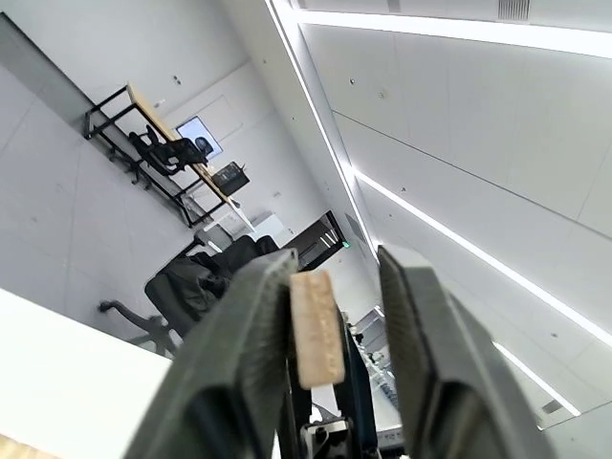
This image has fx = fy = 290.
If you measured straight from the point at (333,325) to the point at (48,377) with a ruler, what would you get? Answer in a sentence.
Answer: Taking depth into account, the point at (333,325) and the point at (48,377) are 48.2 cm apart.
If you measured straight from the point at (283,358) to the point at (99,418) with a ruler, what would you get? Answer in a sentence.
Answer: Taking depth into account, the point at (283,358) and the point at (99,418) are 47.6 cm apart.
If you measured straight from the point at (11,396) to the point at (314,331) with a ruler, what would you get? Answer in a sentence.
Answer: Taking depth into account, the point at (11,396) and the point at (314,331) are 43.6 cm apart.
